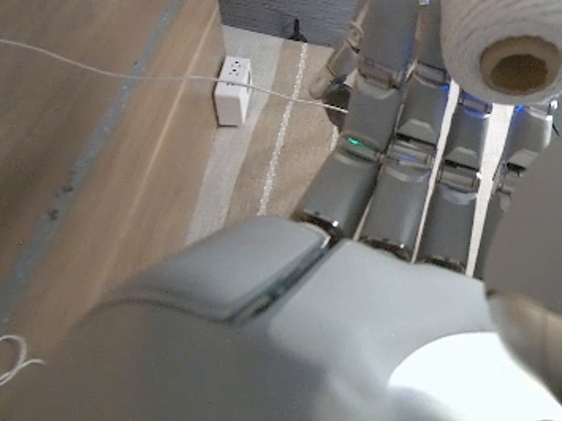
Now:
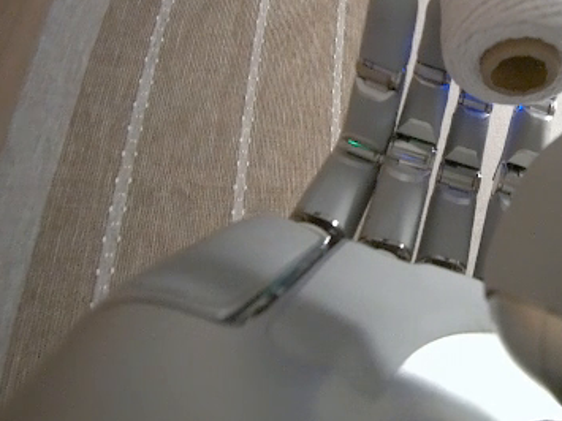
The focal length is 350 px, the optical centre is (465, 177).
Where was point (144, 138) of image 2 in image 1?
hidden
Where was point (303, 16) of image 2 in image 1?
hidden
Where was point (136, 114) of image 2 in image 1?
hidden
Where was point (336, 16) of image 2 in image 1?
hidden
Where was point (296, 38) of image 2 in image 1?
hidden
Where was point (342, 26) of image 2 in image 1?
hidden
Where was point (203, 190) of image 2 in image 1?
hidden
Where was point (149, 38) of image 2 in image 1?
hidden
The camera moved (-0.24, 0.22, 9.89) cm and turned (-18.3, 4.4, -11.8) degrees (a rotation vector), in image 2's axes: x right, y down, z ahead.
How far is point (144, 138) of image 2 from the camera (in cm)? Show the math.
Match in image 1: hidden, so can't triangulate
Estimated depth: about 40.0 cm
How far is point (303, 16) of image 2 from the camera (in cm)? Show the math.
Match in image 1: hidden, so can't triangulate
Estimated depth: about 54.5 cm
